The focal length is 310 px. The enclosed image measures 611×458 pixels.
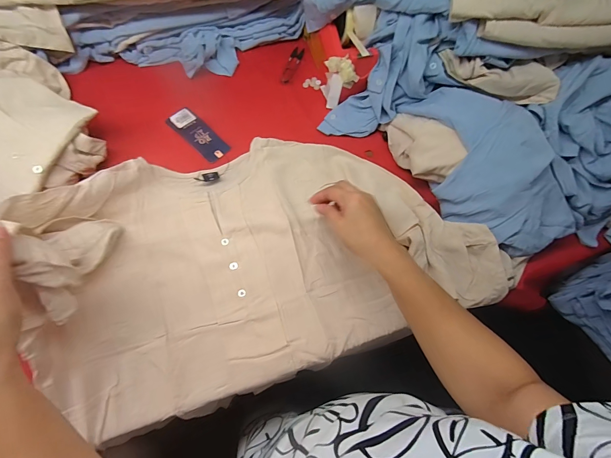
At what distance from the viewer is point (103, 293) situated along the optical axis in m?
0.400

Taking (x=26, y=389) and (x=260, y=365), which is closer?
(x=26, y=389)

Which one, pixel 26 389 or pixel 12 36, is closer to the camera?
pixel 26 389

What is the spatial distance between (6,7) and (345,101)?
536 millimetres

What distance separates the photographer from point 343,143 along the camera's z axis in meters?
0.553

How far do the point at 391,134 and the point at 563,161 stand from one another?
25.7 centimetres

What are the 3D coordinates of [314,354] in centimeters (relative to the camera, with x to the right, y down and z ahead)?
(1.1, 17.0, 41.5)

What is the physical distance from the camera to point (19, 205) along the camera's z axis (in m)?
0.330

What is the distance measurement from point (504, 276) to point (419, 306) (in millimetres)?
177

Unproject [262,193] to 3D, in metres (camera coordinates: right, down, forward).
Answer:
(-0.068, -0.057, 0.487)

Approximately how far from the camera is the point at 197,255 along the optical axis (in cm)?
44.8

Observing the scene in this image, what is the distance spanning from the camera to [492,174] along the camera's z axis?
17.02 inches

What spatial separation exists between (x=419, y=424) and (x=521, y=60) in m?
0.561

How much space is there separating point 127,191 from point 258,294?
0.242 meters

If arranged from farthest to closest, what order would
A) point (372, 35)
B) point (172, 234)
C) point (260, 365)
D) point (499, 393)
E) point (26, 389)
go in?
point (372, 35), point (172, 234), point (260, 365), point (499, 393), point (26, 389)

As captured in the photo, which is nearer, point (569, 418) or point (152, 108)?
point (569, 418)

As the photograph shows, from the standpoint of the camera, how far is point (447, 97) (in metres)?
0.487

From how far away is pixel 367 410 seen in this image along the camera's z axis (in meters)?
0.307

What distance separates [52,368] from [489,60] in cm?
73.4

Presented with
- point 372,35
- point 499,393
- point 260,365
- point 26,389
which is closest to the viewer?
point 26,389

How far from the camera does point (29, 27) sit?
0.475 m

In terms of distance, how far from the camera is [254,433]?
0.521 m

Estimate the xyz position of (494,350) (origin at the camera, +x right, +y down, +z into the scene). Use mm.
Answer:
(195, 126, 319)
